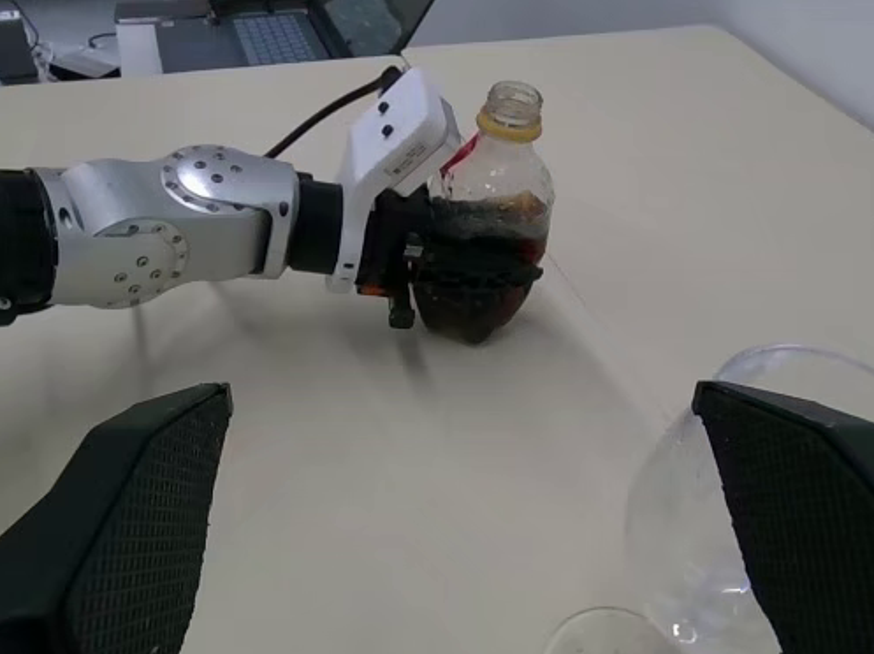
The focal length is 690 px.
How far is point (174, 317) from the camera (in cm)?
42.5
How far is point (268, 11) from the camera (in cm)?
105.4
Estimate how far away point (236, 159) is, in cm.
34.2
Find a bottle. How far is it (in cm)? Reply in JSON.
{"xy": [491, 210], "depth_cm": 36.7}
